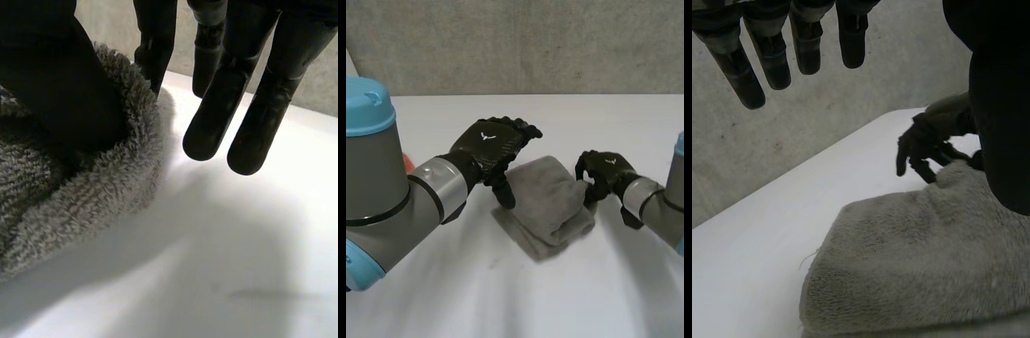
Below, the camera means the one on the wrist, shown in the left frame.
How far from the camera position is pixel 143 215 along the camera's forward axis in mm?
159

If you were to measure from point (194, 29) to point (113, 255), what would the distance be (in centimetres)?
62.7

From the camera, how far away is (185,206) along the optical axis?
0.17m

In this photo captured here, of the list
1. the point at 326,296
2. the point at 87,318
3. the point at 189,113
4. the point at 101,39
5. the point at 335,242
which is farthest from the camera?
the point at 101,39

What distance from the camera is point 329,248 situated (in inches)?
6.30

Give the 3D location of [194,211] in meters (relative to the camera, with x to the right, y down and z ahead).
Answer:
(0.016, 0.026, 0.170)

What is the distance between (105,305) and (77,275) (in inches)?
0.75

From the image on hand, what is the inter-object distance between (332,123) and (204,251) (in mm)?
437

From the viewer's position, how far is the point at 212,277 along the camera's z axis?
12.8cm

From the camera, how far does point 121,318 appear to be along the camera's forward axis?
102 mm

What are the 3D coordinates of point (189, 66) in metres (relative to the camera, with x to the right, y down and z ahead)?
(0.048, -0.248, 0.669)

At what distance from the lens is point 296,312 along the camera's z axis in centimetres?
11.8

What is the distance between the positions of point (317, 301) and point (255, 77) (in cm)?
53.9

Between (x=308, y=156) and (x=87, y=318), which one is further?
(x=308, y=156)

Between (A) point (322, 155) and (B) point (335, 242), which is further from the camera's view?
(A) point (322, 155)

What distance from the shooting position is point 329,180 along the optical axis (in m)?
0.24

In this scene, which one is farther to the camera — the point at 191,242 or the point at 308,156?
the point at 308,156

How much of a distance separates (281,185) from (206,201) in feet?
0.24

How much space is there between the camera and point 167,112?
0.35 m

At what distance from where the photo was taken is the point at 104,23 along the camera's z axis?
77.6cm

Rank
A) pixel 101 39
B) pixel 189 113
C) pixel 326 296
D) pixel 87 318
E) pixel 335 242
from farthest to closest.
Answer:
pixel 101 39, pixel 189 113, pixel 335 242, pixel 326 296, pixel 87 318

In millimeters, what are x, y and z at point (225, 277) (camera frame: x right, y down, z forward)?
(26, 50, 129)

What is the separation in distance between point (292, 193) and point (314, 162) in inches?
3.48
